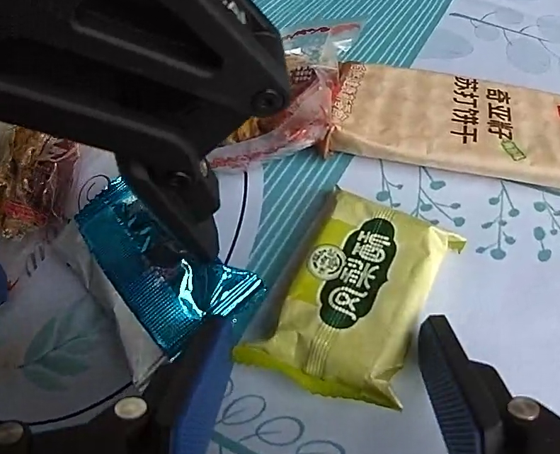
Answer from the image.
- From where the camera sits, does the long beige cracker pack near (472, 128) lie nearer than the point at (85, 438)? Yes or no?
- no
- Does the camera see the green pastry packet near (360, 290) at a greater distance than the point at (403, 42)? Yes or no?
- no
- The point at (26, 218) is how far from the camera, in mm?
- ~165 mm
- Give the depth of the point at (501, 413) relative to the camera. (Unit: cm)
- ~6.6 cm
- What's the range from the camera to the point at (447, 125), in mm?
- ~153 mm
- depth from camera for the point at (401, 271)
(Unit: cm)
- ~12.0 cm
